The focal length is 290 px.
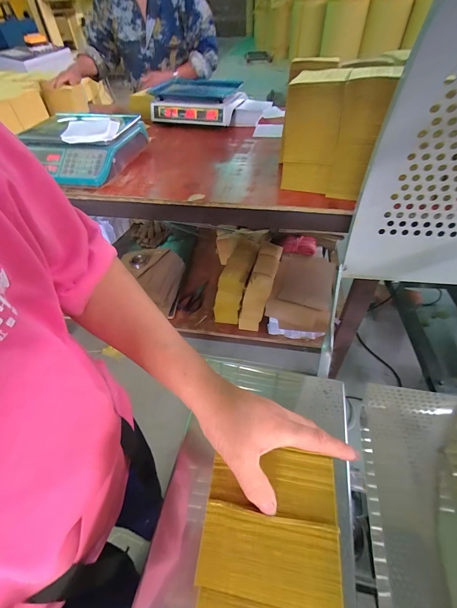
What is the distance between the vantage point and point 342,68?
2.261 feet

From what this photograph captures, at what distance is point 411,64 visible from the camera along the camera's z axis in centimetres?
33.1

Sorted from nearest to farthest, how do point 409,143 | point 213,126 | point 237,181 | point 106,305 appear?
point 106,305, point 409,143, point 237,181, point 213,126

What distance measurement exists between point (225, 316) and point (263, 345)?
6.99 inches

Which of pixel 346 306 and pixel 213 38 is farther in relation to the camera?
pixel 213 38

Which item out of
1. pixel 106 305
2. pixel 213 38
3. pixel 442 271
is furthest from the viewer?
pixel 213 38

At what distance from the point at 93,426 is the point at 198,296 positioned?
0.965 metres

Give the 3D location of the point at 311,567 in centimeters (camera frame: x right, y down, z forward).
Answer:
(6.9, 21.7, 23.8)

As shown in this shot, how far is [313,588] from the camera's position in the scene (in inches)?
9.05

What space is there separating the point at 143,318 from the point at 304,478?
0.735 feet

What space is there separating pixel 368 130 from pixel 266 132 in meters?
0.584

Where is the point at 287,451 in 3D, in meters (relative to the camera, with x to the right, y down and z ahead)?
(0.060, 0.151, 0.295)

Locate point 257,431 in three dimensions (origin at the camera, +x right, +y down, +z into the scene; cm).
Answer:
(2.6, 11.6, 26.3)

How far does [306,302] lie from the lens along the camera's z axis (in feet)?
3.026

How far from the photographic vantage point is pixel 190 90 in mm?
1099

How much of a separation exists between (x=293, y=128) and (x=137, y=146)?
45.8 centimetres

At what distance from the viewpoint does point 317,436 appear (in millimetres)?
277

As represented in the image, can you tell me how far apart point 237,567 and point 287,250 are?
0.999 metres

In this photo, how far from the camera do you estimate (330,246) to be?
3.826ft

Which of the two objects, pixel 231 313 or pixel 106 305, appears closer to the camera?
pixel 106 305

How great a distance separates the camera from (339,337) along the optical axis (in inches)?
39.09

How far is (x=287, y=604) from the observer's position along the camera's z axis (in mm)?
224

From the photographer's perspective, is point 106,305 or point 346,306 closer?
point 106,305
